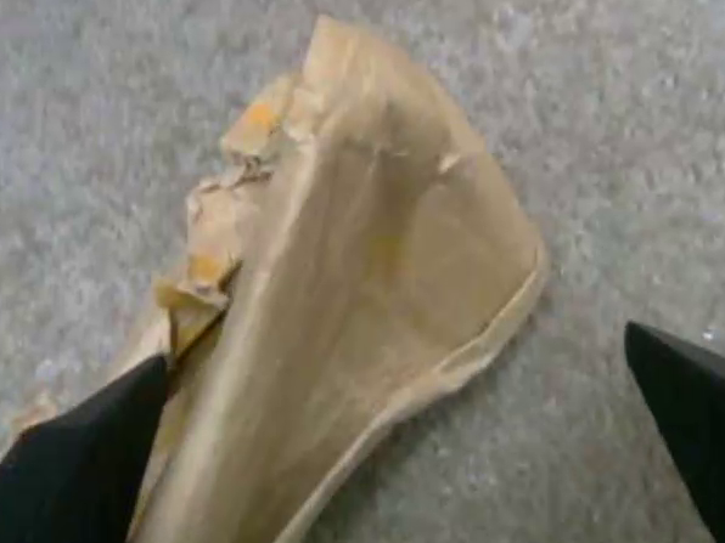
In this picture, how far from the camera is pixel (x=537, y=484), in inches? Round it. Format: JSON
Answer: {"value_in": 5}
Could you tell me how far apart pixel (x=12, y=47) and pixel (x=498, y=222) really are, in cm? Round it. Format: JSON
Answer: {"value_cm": 19}
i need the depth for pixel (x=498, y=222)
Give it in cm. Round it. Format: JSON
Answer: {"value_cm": 14}
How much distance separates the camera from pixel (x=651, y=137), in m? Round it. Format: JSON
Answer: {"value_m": 0.16}
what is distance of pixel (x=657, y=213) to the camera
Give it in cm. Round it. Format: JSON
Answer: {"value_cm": 16}
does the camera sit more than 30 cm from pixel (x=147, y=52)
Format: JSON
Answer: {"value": false}
